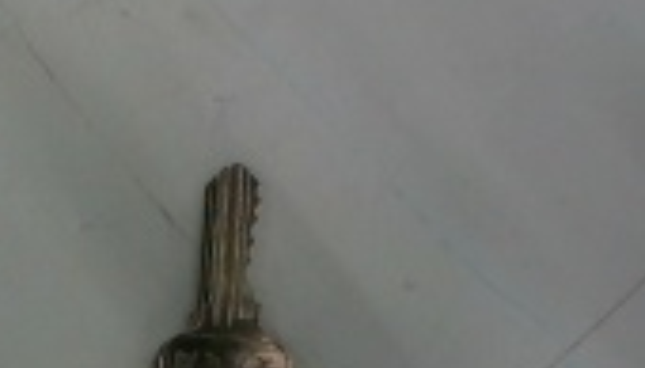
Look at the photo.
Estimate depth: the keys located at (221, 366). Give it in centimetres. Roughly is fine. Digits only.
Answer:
16
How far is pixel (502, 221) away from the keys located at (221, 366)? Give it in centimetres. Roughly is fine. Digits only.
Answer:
6
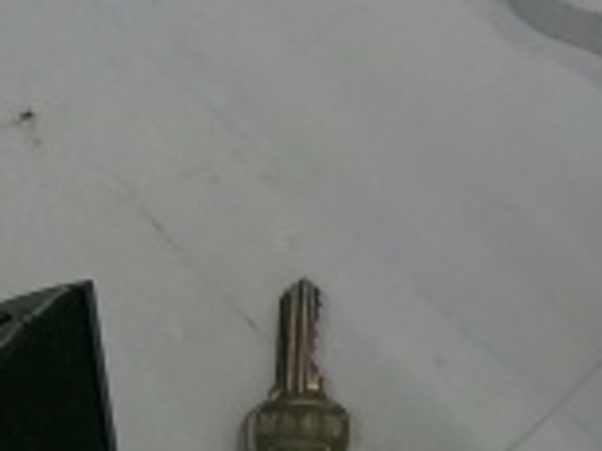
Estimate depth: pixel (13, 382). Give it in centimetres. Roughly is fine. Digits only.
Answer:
8
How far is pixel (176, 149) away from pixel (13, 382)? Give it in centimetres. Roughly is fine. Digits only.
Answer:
17
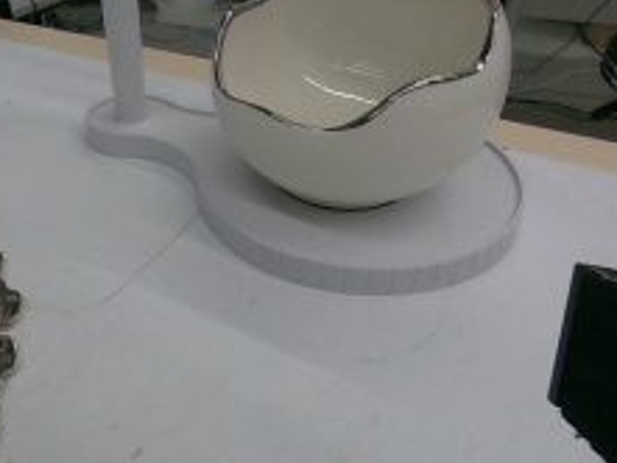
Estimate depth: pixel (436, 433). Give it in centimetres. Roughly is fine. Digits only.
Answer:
22
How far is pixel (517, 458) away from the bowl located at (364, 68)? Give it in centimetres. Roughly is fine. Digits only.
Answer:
21
